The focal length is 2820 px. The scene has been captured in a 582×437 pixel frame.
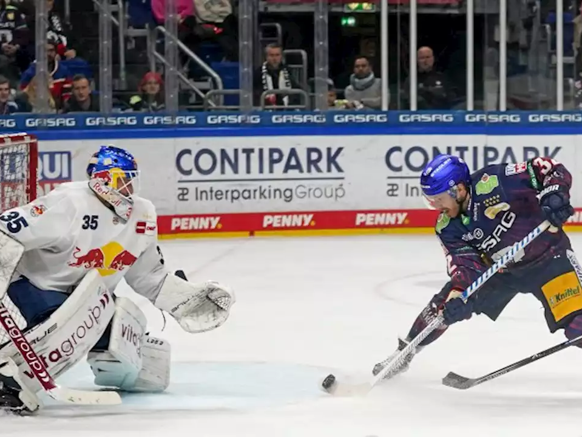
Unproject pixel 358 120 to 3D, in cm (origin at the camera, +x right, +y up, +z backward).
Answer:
(46, 66, -1897)

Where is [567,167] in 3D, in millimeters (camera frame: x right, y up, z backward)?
(1847, 340, -18842)

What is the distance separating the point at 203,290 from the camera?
939 cm

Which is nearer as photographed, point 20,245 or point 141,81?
point 20,245

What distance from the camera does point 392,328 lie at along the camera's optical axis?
12.2 meters

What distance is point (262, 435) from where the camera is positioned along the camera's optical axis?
819cm

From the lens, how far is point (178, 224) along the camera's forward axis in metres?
18.5

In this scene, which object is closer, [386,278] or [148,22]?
[386,278]

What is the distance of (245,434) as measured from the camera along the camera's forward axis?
8203mm

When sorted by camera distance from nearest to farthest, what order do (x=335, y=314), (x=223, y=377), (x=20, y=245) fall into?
(x=20, y=245) < (x=223, y=377) < (x=335, y=314)

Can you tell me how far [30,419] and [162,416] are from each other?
42 cm

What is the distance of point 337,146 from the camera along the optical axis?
18.8m

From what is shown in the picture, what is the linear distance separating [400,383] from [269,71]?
932 cm

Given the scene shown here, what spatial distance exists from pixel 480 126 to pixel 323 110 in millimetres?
1068

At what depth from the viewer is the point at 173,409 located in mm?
8915

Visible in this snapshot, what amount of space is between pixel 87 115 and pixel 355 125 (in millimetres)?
1868

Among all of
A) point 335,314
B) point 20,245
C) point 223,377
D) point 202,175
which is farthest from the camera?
point 202,175

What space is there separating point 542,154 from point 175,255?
3.30 m

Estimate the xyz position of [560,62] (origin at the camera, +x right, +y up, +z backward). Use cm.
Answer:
(186, 108, -1951)

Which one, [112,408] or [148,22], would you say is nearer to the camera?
[112,408]

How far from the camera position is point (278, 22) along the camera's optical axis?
18906mm

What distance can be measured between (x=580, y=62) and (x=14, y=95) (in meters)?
4.00

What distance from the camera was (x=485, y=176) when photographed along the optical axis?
29.6 feet
